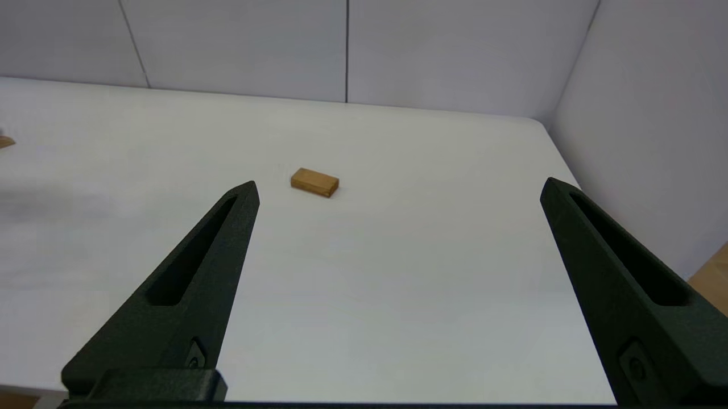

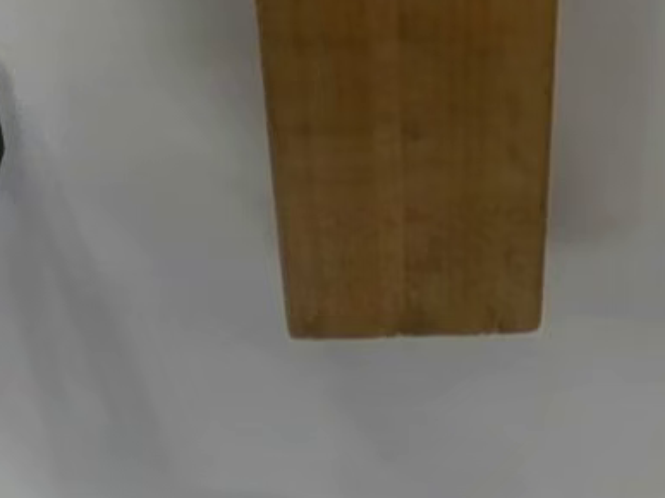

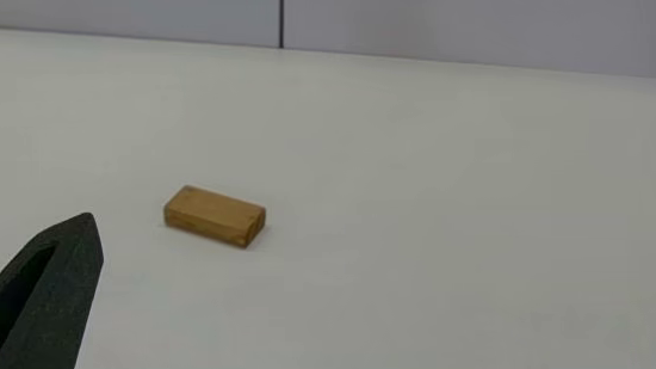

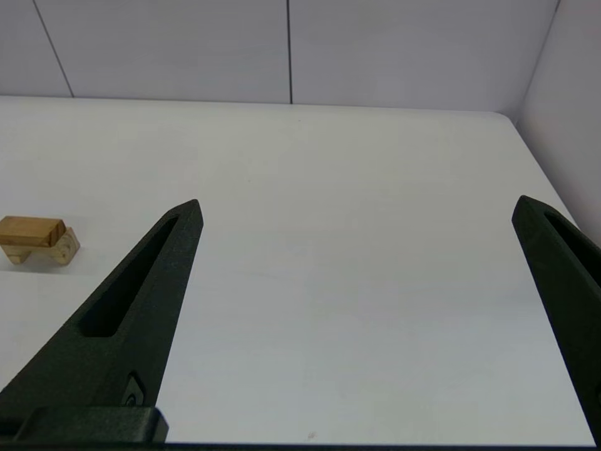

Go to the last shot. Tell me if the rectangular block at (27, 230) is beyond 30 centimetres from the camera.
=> yes
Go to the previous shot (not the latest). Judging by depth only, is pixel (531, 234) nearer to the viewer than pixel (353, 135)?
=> yes
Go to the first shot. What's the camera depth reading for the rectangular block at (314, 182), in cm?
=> 47.4 centimetres, roughly.
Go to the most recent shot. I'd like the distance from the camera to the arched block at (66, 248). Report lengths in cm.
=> 41.1 centimetres or so.
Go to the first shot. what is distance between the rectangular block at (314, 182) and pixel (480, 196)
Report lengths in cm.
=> Close to 22.1 centimetres.
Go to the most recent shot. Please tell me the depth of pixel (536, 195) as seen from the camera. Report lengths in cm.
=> Its depth is about 48.5 centimetres.
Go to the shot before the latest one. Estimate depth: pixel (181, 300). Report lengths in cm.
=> 42.9 centimetres.
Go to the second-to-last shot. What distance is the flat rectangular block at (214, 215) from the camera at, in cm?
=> Maybe 47.4 centimetres.
